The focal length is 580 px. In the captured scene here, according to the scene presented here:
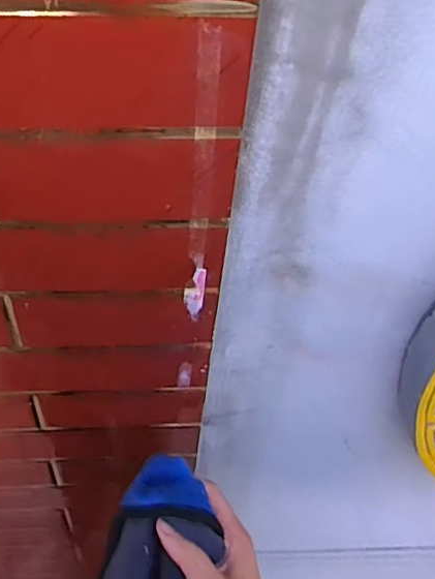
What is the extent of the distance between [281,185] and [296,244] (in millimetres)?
49

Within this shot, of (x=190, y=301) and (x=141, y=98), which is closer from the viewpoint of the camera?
(x=141, y=98)

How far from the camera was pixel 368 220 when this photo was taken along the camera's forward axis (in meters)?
0.341

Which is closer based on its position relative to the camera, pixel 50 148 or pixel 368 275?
pixel 50 148

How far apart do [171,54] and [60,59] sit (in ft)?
0.155

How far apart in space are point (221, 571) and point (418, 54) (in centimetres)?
35.2

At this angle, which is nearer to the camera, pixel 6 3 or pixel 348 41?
pixel 6 3

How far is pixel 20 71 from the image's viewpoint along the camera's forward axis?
0.236m

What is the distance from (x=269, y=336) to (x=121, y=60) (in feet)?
0.779

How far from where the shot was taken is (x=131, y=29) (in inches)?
8.91

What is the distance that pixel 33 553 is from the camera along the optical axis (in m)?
1.543

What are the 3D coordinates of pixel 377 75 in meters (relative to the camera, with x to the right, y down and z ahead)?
(0.073, -0.098, 0.261)

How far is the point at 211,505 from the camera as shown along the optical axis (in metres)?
0.453

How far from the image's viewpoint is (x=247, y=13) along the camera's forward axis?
0.226 metres

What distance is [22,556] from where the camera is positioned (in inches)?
60.84

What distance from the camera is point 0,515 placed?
1.539 meters

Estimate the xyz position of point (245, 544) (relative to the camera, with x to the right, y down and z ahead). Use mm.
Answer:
(19, 182, 442)

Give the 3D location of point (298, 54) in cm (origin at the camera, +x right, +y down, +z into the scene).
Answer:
(3.6, -10.4, 24.9)

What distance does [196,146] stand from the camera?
0.902 feet

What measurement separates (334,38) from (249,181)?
0.084 meters

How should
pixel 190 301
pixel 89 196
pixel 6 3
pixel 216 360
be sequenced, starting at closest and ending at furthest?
pixel 6 3 → pixel 89 196 → pixel 190 301 → pixel 216 360

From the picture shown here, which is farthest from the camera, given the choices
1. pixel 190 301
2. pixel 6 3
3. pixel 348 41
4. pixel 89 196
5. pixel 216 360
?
pixel 216 360
